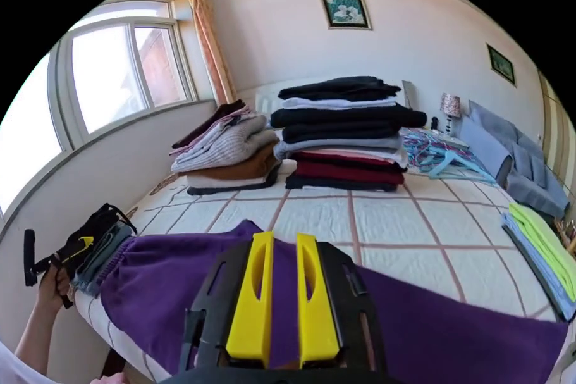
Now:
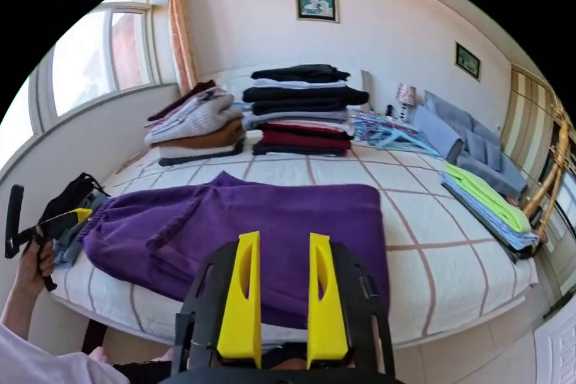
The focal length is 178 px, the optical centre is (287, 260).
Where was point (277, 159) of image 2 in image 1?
[314, 196]
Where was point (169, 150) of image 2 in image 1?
[197, 180]
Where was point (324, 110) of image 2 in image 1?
[370, 136]
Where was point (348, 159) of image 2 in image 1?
[399, 195]
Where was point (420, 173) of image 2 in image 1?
[480, 211]
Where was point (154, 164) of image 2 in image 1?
[184, 191]
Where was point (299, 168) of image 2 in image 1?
[339, 212]
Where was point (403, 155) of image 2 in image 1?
[459, 186]
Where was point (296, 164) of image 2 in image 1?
[335, 206]
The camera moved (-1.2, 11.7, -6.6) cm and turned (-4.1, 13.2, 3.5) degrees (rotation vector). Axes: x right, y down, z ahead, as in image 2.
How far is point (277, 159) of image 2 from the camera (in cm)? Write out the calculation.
Same point in image 1: (314, 196)
Lens distortion: too large to triangulate
Estimated depth ≈ 52.3 cm
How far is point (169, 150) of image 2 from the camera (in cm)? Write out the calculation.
Same point in image 1: (197, 180)
Lens distortion: too large to triangulate
Estimated depth ≈ 52.1 cm
